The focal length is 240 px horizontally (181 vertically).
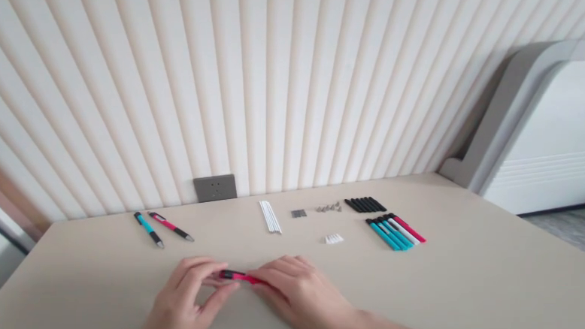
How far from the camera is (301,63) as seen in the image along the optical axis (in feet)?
1.257

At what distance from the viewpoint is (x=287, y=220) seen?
0.503 m

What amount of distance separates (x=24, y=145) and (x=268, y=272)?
1.667m

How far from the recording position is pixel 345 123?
511 mm

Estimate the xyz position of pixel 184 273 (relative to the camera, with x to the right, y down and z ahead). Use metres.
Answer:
(-0.123, 0.164, 0.274)

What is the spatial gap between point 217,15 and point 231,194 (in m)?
0.820

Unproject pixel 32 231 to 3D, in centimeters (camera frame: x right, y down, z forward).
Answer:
(-57.1, 20.0, 46.7)

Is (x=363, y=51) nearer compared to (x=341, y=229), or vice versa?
(x=363, y=51)

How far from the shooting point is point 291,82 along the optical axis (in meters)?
0.400

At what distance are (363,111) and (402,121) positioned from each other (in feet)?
0.373

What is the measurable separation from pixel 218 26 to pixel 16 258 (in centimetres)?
101.0

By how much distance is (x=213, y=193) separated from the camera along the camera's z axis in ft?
1.719

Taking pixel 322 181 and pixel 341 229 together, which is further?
pixel 322 181

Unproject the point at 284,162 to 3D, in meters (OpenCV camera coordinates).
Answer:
(-0.018, -0.006, 0.535)

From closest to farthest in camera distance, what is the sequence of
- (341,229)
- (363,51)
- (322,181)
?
(363,51) → (341,229) → (322,181)

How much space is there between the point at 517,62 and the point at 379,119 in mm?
278

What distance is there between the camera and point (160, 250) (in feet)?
1.326

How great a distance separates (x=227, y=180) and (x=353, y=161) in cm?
30.4

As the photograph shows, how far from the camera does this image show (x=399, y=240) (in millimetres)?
484

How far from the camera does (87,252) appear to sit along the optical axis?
1.250 ft

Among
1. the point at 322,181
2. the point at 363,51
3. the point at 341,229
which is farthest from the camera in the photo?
the point at 322,181

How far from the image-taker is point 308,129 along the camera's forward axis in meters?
0.489
